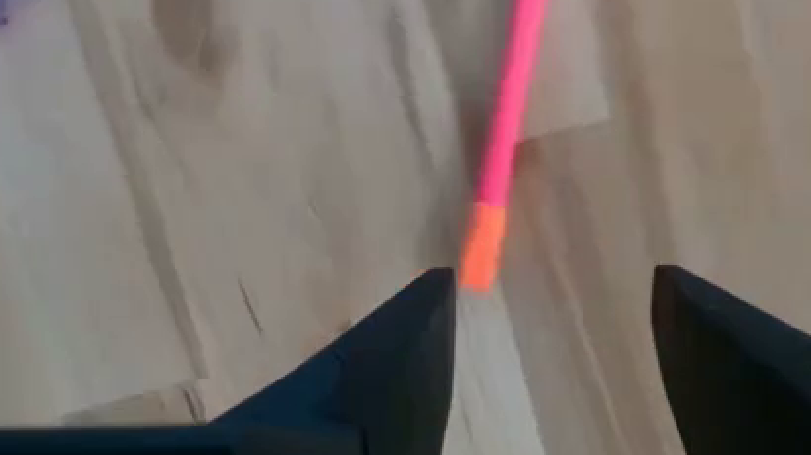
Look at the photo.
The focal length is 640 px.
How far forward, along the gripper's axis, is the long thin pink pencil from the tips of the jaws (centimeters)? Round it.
7
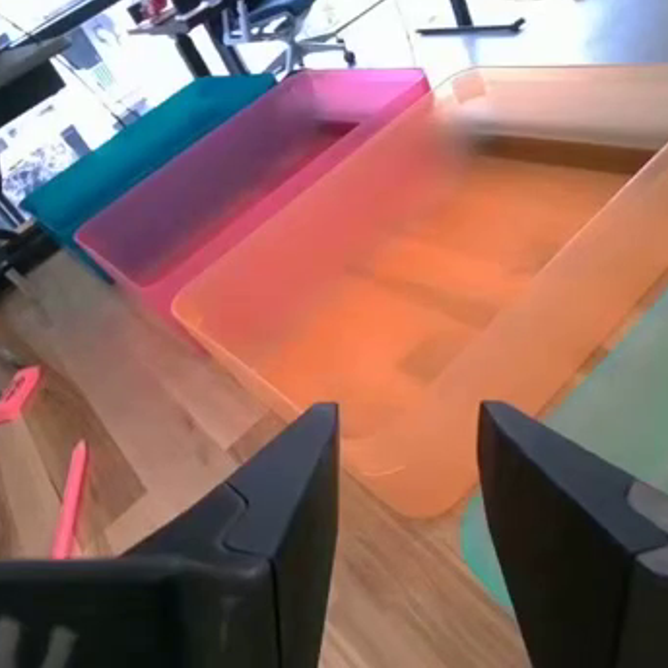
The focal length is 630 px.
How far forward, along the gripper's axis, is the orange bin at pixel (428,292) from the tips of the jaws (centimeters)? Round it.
26
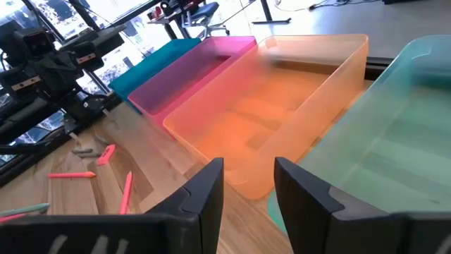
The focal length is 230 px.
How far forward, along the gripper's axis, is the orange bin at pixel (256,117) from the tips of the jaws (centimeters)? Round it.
26
